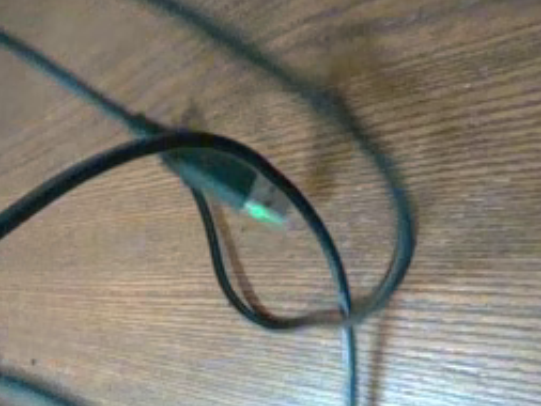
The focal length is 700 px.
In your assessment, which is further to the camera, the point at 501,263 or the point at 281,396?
the point at 281,396

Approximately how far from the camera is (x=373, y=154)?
0.188 metres

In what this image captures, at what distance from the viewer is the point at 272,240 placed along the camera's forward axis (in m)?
0.222

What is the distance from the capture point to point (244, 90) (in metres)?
0.237

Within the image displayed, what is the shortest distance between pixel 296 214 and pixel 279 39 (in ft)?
0.182

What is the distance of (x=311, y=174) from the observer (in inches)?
8.21

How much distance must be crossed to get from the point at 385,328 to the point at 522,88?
0.233ft

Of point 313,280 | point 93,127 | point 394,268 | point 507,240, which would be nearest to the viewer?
point 507,240

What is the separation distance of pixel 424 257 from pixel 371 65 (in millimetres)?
55

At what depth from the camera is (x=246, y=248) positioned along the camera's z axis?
234 mm

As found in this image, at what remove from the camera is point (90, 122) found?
33.4 cm

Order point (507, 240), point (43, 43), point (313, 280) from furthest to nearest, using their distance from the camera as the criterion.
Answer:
point (43, 43), point (313, 280), point (507, 240)

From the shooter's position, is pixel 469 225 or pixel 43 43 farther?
pixel 43 43

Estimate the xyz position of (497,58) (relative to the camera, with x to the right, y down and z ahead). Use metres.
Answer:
(0.052, -0.033, 0.157)

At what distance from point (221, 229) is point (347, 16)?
0.088 metres

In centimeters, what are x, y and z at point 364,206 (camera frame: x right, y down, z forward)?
(2.6, 0.1, 19.0)

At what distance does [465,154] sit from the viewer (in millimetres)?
164

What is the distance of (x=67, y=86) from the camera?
0.357 m

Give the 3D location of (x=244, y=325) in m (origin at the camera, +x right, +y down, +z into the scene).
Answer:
(-0.008, 0.042, 0.234)

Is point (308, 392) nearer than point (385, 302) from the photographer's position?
No

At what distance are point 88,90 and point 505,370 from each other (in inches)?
9.65

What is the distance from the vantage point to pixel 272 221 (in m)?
0.222

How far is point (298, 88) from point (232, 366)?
97 mm
